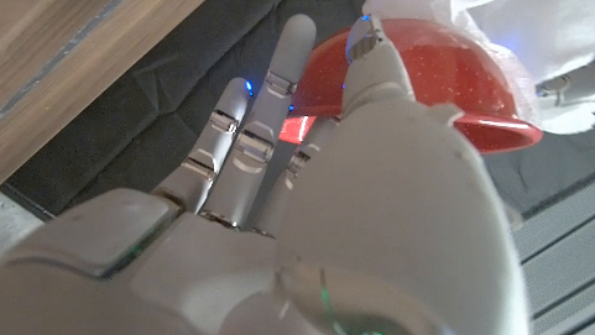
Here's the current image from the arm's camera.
Input: What's the straight distance from point <73, 100> over to point <549, 189>?
[1] 106 centimeters
[2] 459 centimeters
[3] 51 centimeters
[4] 221 centimeters
Output: [1] 106 centimeters
Input: How far back from the lens is point <549, 189>?
[1] 74 centimeters
[2] 104 centimeters
Output: [1] 74 centimeters
Input: Looking at this photo, what's the depth of point <73, 100>?
[1] 29 centimeters
[2] 41 centimeters
Output: [2] 41 centimeters
Input: Of the two, point <551, 104> and point <541, 199>, which one is farther back?
[1] point <541, 199>
[2] point <551, 104>
Output: [1] point <541, 199>
